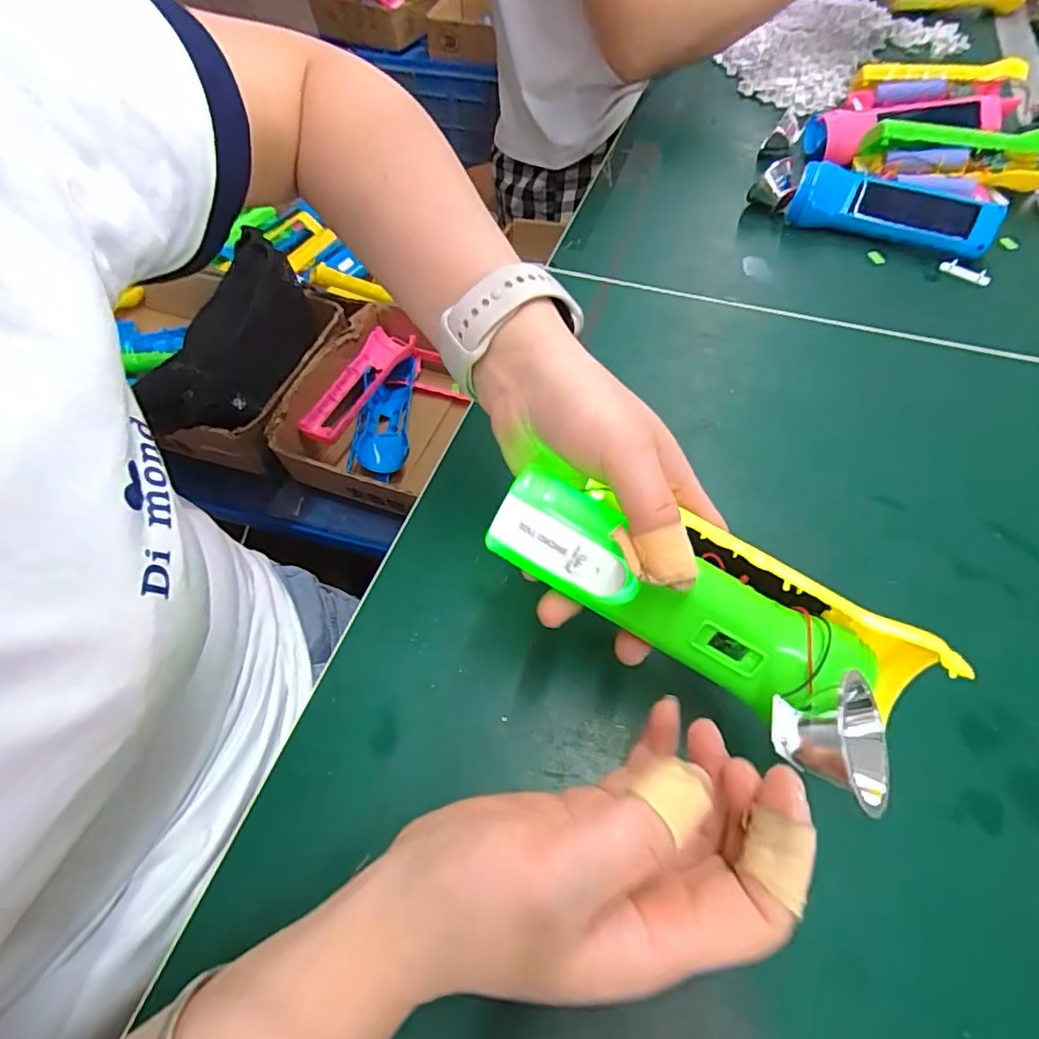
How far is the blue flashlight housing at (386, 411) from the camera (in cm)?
60.6
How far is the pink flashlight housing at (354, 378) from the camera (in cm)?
60.2
